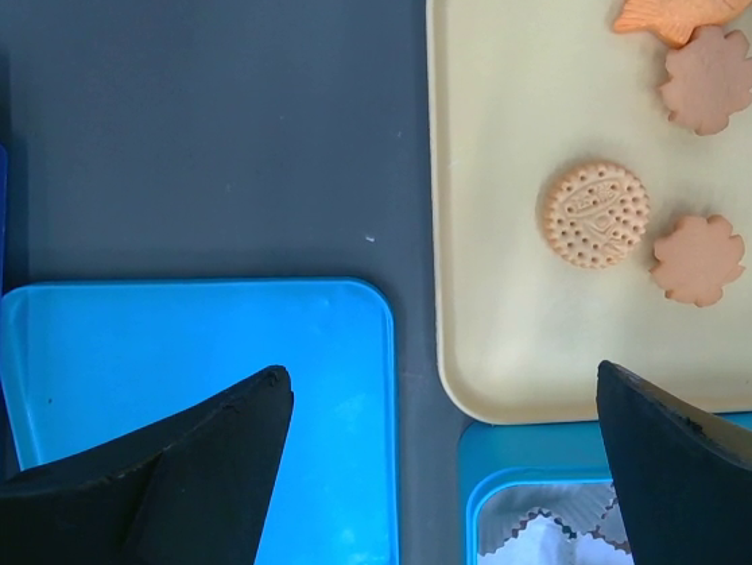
[request] If I push the round dotted orange cookie at (597,204) from its left side, will it move away from the centre or toward the centre of the photo?
[reply] Away from the centre.
[request] Which direction, right or left, would a camera pan that heads toward the round dotted orange cookie at (597,204)?
[reply] Right.
[request] Using screen coordinates where y increases downward, is the dy needed to move a cursor from the fish-shaped orange cookie at (669,11) to the flower-shaped orange cookie at (698,258) negative or positive?
[reply] Positive.
